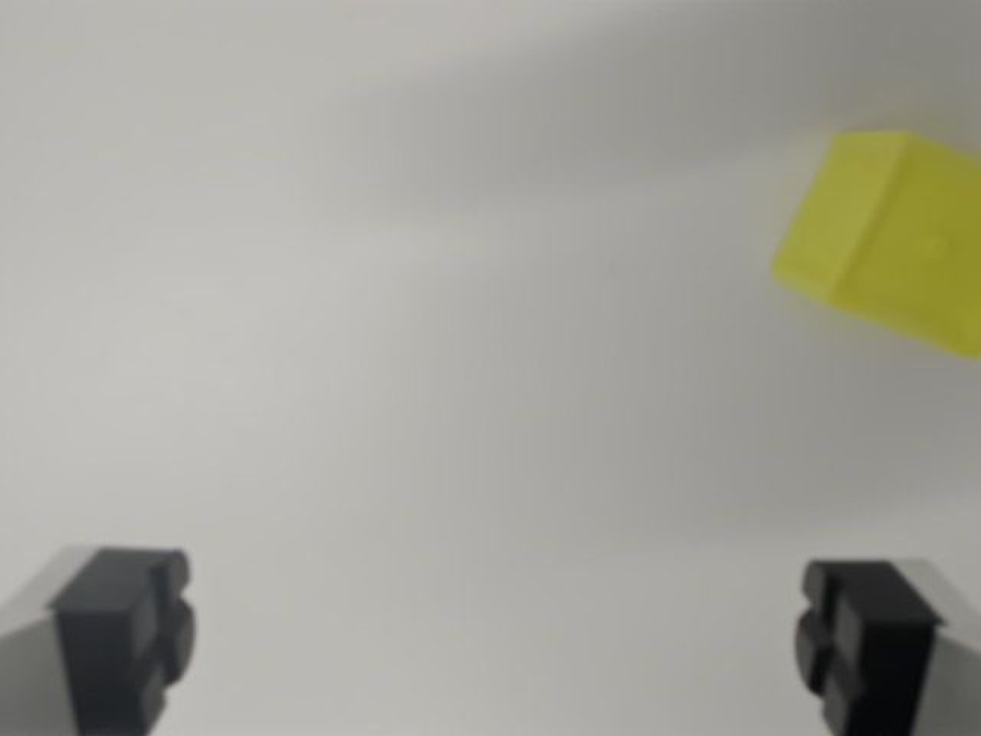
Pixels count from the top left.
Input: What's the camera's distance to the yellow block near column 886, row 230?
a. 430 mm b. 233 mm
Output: b
